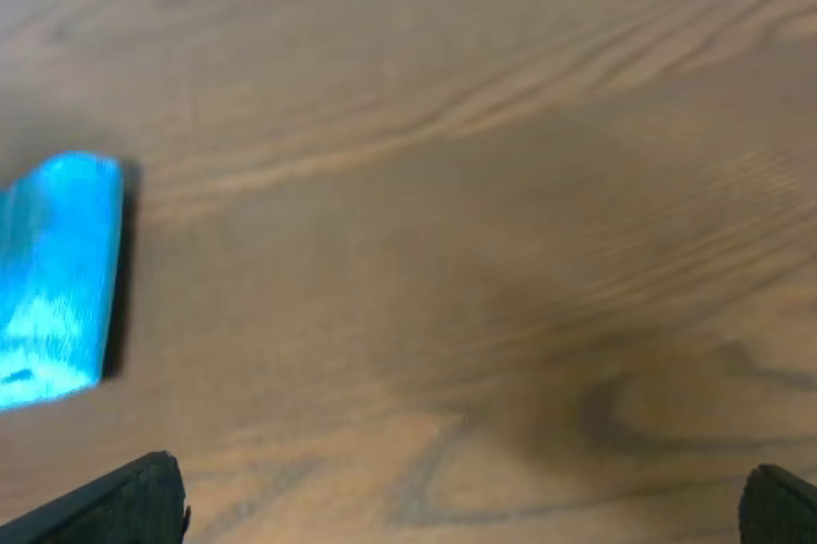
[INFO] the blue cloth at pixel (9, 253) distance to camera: 13.3 inches
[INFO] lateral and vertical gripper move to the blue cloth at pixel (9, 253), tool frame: 10.6 inches left, 1.8 inches down
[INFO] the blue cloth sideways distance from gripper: 10.6 inches left
